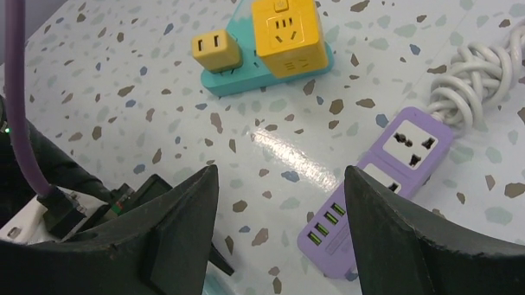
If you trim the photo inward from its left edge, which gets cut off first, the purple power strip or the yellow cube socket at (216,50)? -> the yellow cube socket
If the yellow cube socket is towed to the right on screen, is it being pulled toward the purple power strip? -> yes
